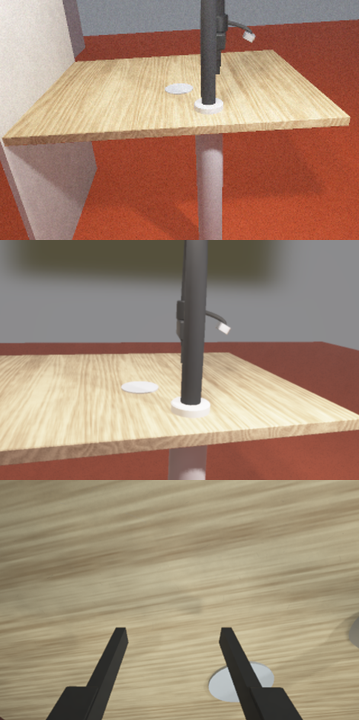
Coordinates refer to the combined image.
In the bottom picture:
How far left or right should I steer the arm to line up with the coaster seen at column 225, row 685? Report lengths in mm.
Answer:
right by 84 mm
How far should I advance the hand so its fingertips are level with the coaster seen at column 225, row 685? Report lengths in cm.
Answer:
approximately 3.5 cm
